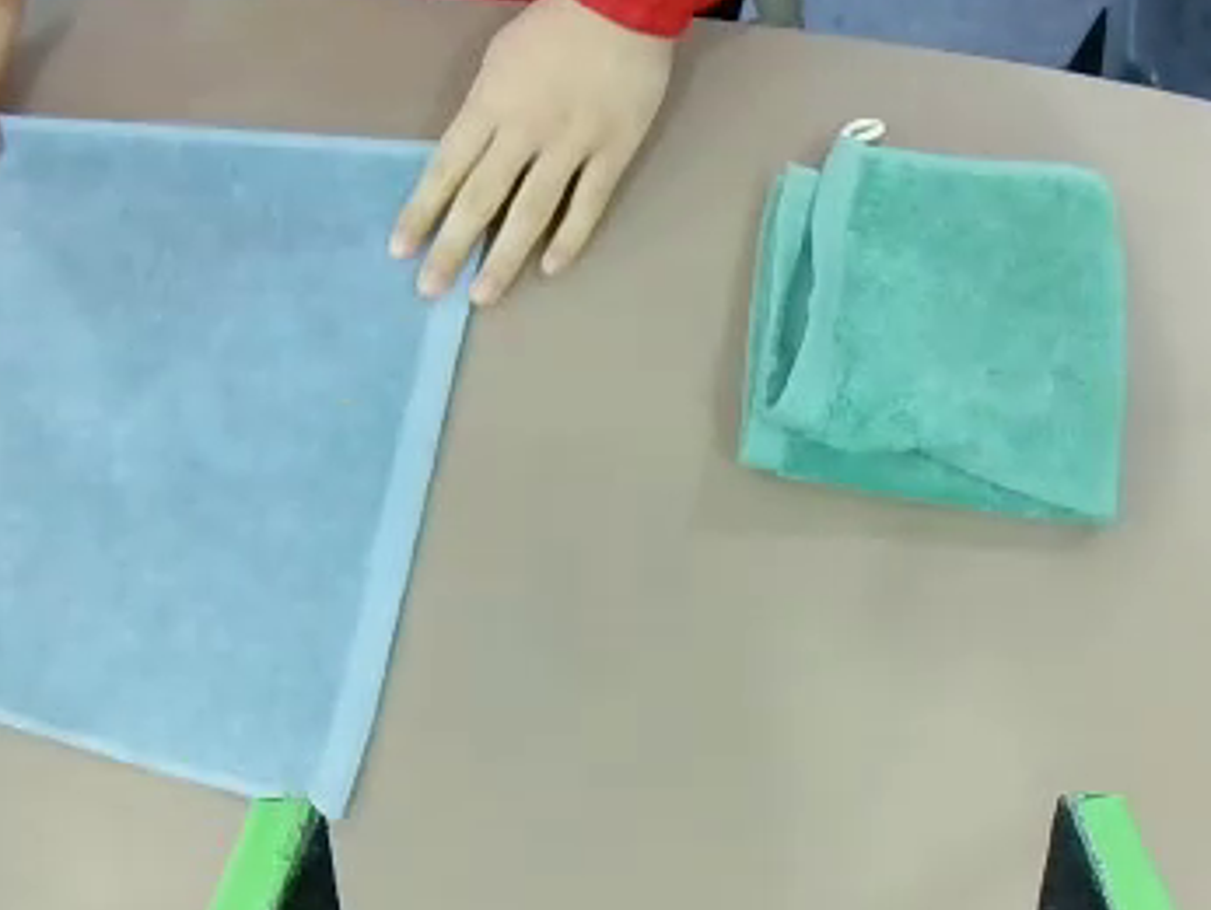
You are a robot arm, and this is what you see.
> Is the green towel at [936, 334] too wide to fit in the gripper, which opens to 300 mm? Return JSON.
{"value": false}
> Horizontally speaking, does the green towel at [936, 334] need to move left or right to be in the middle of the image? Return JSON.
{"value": "left"}
